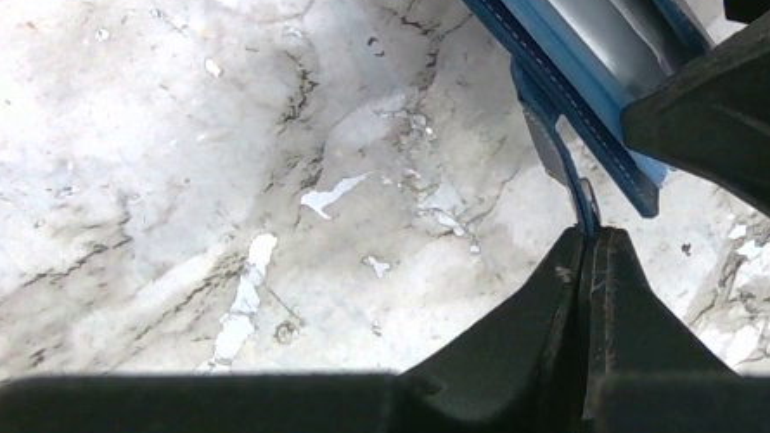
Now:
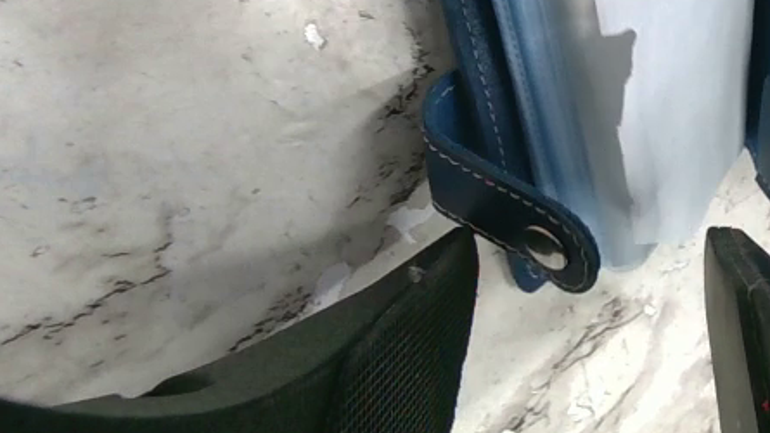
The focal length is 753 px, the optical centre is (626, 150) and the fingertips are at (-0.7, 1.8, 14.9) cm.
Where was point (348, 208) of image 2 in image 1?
[265, 192]
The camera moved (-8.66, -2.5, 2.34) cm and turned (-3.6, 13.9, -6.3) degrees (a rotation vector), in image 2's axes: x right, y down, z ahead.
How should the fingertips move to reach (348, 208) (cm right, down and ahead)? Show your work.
In image 1: (265, 192)
Lens distortion: small
Without the rotation = (265, 192) rotated by (3.6, -13.9, 6.3) degrees = (5, 90)
Disparity in x = 5 - 348 = -343 px
Pixels from centre = 5 - 626 = -621 px
Depth = (focal length * move right - pixels from centre * move ahead) / disparity = (753 * (-8.66) - (-621) * 2.34) / (-343) = (-6520.98 - (-1453.14)) / (-343) = -5067.84 / (-343) = 14.8 cm
Right of the camera = (x - centre x) * depth / focal length = (348 - 626) * 14.8 / 753 = -5.5 cm
Down from the camera = (y - centre y) * depth / focal length = (208 - 150) * 14.8 / 753 = 1.1 cm
Offset = (right, down, depth) - fingertips = (-5.5, 1.1, 14.8) - (-0.7, 1.8, 14.9) = (-4.8, -0.7, -0.1) cm
Between the fingers? maybe
